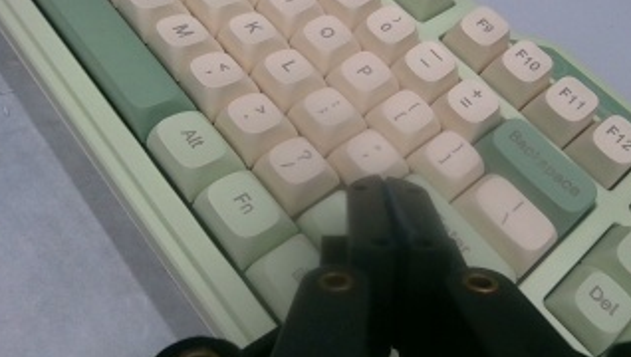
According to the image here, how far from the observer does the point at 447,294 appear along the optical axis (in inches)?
2.65

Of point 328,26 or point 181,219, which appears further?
point 328,26

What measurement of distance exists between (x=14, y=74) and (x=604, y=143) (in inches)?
7.61

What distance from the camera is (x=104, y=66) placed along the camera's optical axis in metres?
0.127

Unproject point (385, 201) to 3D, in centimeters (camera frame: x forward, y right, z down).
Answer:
(9.0, 1.5, 0.5)

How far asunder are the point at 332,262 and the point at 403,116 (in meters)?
0.062

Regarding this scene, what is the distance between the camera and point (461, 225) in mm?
111

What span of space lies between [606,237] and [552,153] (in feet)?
0.094

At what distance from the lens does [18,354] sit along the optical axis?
0.110 m

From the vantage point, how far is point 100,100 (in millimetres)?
128

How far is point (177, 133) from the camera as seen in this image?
11.7 cm

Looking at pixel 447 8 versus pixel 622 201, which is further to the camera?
pixel 447 8

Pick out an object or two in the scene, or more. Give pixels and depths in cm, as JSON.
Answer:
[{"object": "keys", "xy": [324, 74], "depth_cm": 13.9}]

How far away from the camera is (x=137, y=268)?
125 millimetres

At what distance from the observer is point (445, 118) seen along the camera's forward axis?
0.131 meters

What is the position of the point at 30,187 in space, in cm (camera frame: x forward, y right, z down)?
(13.4, -8.4, 0.3)

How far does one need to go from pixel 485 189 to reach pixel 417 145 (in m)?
0.023

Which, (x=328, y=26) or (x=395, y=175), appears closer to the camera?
(x=395, y=175)
